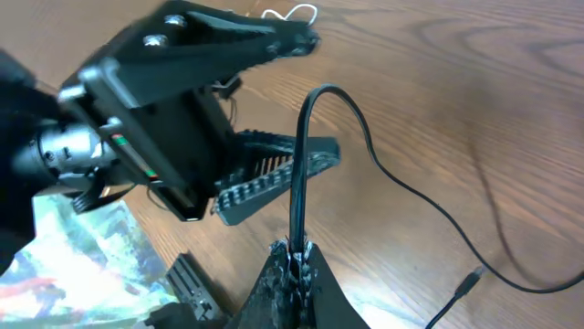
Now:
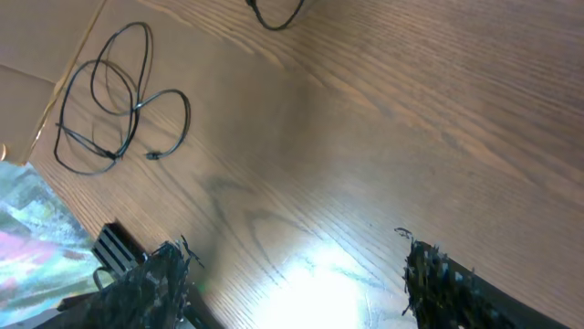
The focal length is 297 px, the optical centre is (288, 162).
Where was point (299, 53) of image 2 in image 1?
[356, 123]
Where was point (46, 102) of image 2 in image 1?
hidden
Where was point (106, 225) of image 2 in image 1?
[180, 254]
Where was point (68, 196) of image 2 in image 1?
[151, 228]
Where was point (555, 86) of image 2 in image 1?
[577, 156]
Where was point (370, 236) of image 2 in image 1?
[414, 277]
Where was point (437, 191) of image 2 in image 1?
[475, 240]
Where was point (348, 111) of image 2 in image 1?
[395, 170]
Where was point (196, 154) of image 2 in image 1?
hidden
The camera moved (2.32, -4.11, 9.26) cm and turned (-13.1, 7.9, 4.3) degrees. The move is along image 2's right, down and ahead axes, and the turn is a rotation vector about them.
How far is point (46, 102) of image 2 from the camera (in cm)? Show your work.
Same point in image 1: hidden, so can't triangulate
Estimated depth: about 68.9 cm
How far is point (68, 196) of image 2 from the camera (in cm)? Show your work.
Same point in image 1: (151, 228)
Lens distortion: small
Without the rotation = (151, 228) rotated by (13.1, -7.9, -4.3) degrees = (106, 173)
Parallax in x = 106 - 68 = 38 px
Pixels from centre = 106 - 288 = -182 px
Depth = (focal length * move right - pixels from centre * move ahead) / parallax = (297 * 2.32 - (-182) * 9.26) / 38 = (689.04 - (-1685.32)) / 38 = 2374.36 / 38 = 62.5 cm
